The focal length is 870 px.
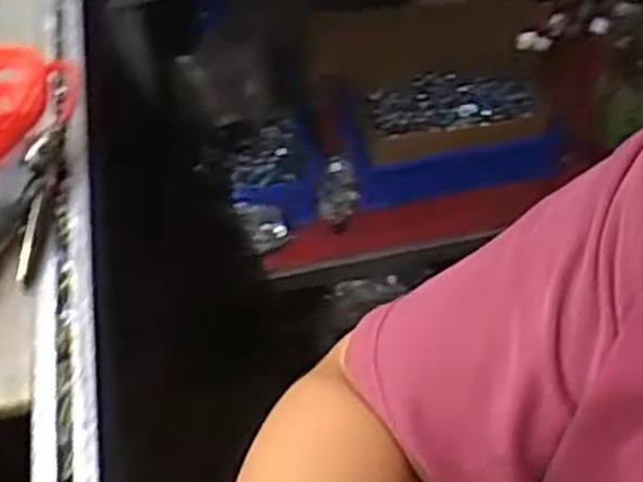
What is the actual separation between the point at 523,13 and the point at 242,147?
1.451 feet

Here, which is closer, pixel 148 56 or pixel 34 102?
pixel 34 102

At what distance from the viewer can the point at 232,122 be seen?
1273 millimetres

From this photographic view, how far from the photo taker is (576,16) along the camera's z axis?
3.018 ft

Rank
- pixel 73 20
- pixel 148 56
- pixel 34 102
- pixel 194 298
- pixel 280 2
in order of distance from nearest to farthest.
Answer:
1. pixel 34 102
2. pixel 73 20
3. pixel 148 56
4. pixel 280 2
5. pixel 194 298

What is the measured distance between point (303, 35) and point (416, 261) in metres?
0.368

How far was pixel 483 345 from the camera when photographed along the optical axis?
0.927ft

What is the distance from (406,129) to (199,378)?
54.5 cm

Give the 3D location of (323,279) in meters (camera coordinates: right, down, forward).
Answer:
(0.002, 0.055, 1.245)

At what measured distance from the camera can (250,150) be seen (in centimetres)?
127.1

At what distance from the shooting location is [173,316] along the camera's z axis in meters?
1.360

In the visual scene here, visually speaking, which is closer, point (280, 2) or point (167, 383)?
point (280, 2)

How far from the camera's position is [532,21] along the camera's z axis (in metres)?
1.287

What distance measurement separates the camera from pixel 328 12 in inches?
49.78

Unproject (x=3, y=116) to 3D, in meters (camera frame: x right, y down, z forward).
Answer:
(-0.237, -0.093, 0.646)

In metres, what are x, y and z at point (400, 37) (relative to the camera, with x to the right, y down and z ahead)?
(0.113, -0.291, 1.279)

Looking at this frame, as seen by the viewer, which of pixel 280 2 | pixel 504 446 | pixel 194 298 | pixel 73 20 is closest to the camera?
pixel 504 446

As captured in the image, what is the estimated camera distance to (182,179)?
1239mm

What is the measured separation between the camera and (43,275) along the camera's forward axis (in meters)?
0.612

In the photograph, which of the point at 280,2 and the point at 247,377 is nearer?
the point at 280,2

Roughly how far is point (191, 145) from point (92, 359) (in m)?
0.725

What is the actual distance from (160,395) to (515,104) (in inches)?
28.63

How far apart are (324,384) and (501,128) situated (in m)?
0.940
